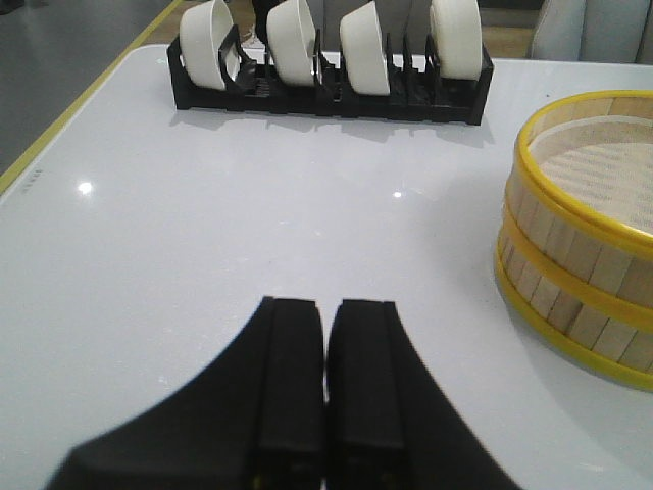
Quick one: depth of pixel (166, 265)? approximately 445 millimeters
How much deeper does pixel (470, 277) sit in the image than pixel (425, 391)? approximately 359 millimeters
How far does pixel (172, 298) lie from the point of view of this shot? approximately 417 millimeters
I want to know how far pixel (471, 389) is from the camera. approximately 360 millimeters
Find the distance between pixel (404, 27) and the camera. approximately 1371 millimeters
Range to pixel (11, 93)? approximately 2271 millimeters
